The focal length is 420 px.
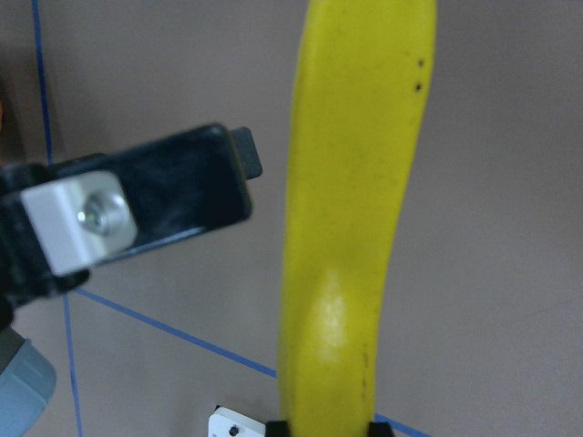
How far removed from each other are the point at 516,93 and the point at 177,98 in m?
0.301

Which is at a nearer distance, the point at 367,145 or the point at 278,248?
the point at 367,145

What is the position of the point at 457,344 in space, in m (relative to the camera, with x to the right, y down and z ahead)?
(0.146, 0.112, 0.369)

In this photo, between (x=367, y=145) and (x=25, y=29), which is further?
(x=25, y=29)

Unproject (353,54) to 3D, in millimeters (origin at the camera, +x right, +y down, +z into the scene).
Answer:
(17, -45, 115)

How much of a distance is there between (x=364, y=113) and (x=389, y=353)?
33.2cm

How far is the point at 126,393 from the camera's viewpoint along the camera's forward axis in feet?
1.986

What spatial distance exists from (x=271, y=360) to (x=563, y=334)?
0.282 m

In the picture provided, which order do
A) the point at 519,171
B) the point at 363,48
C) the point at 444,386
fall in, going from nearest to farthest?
the point at 363,48, the point at 519,171, the point at 444,386

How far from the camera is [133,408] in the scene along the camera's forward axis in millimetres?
608

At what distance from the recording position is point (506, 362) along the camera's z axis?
0.356 meters

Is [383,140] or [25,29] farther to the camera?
[25,29]

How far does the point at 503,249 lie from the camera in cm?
33.0

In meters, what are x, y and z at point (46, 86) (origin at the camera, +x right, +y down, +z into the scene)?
(-0.290, -0.154, 0.495)

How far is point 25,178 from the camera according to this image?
0.123 meters

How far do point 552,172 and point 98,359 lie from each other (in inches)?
23.98

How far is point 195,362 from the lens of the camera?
0.521m

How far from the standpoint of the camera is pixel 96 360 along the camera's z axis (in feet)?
2.011

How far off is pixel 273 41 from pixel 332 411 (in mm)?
311

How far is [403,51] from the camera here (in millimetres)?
118

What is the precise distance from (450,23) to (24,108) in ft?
1.641

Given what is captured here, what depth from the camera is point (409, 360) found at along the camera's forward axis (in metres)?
0.395

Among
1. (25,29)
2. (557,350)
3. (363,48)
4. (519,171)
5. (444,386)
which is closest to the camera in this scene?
(363,48)
